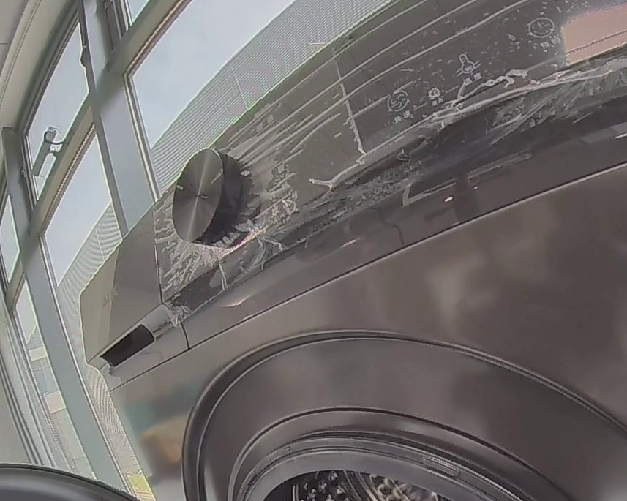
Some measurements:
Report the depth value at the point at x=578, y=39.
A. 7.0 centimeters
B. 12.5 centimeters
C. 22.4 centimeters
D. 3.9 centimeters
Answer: B. 12.5 centimeters
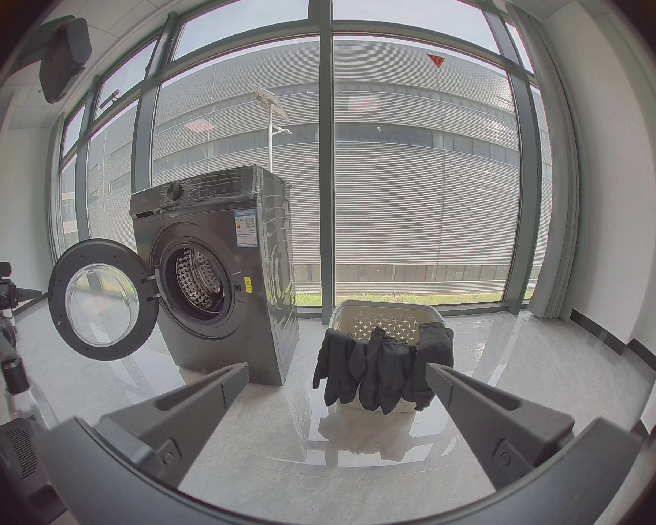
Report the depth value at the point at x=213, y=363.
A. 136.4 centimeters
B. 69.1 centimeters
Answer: B. 69.1 centimeters
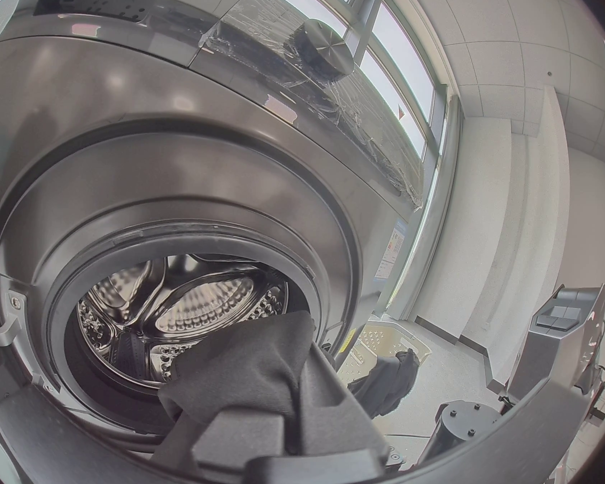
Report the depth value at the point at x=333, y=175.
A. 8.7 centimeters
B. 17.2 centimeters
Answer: B. 17.2 centimeters
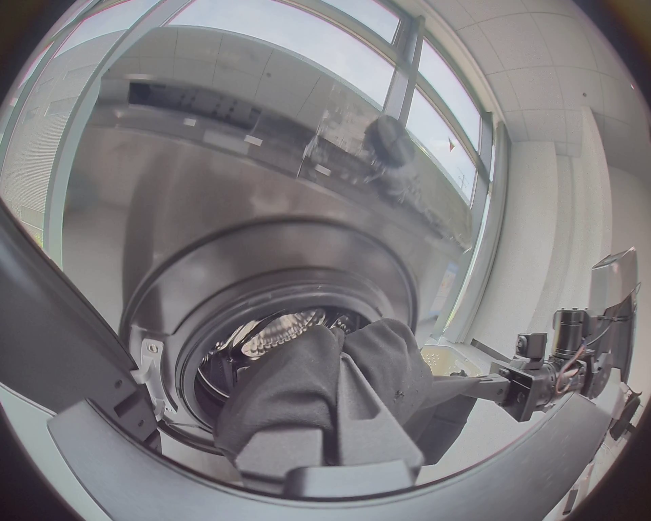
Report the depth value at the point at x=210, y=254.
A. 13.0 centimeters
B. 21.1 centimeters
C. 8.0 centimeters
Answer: A. 13.0 centimeters
